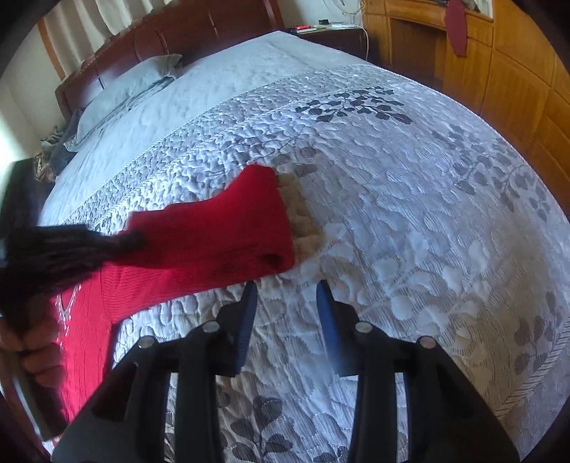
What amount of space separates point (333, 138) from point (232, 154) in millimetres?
141

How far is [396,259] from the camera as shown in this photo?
0.16 m

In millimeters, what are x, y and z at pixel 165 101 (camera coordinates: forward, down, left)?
(632, -508, 460)

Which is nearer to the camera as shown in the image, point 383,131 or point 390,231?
point 390,231

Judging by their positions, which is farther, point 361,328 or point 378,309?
point 378,309

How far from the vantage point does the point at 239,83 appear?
483 mm

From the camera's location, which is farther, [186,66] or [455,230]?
[186,66]

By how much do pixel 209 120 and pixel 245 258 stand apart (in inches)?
14.09

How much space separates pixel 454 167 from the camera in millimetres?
182

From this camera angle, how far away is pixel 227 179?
0.26 m

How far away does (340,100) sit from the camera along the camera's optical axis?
0.994 feet

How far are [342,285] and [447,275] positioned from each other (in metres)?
0.09

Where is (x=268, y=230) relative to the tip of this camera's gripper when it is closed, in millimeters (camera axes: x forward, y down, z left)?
(51, -40, 15)

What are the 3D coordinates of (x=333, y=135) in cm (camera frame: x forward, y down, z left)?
(25.3, -12.5, -6.1)

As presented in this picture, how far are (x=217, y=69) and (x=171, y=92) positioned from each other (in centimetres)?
21.2

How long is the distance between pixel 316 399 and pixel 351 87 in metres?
0.46

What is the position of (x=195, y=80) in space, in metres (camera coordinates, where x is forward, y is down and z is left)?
(0.666, -0.618, 0.365)

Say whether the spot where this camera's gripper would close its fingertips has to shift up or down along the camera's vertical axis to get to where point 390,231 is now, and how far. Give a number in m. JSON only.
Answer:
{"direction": "up", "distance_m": 0.038}

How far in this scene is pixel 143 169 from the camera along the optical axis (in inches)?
15.40

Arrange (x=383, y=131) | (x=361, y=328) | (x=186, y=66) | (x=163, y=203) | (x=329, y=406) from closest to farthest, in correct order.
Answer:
(x=361, y=328) < (x=329, y=406) < (x=383, y=131) < (x=163, y=203) < (x=186, y=66)

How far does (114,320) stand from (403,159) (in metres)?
0.40

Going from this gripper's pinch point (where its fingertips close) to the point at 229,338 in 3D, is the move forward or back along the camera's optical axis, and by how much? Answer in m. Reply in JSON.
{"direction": "back", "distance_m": 0.051}

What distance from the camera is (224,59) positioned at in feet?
2.48

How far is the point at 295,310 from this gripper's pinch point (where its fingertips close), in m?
0.04

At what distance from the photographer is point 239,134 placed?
0.32 metres

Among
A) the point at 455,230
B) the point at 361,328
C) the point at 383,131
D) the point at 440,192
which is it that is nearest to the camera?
the point at 361,328

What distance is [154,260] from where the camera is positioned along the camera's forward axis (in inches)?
7.11
